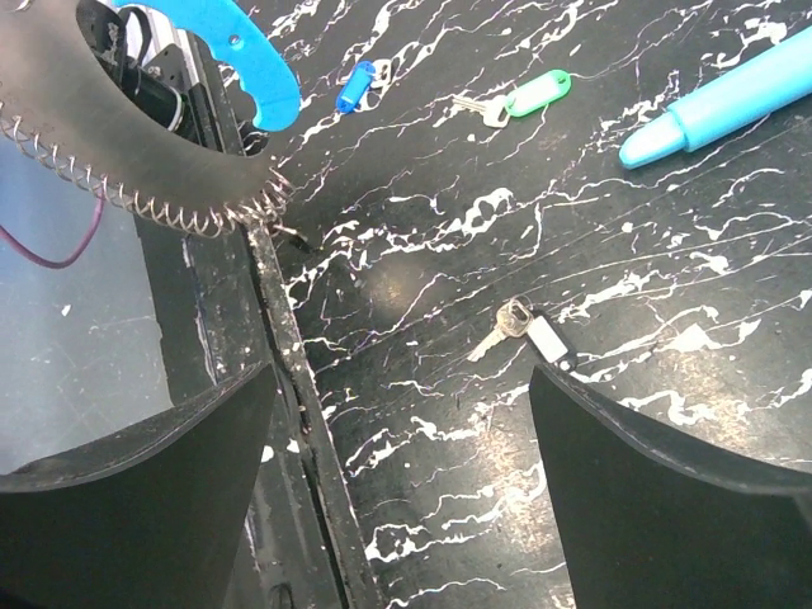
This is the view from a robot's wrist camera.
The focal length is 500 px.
Sorting the image centre and the green key at 551,85 by x descending, which comes first, the object or the centre?
1) the centre
2) the object
Answer:
2
In a mirror-image copy of this picture, where would the green key at 551,85 be relative to the small blue key at 362,76: right or left?
1) left
2) right
Answer:
1
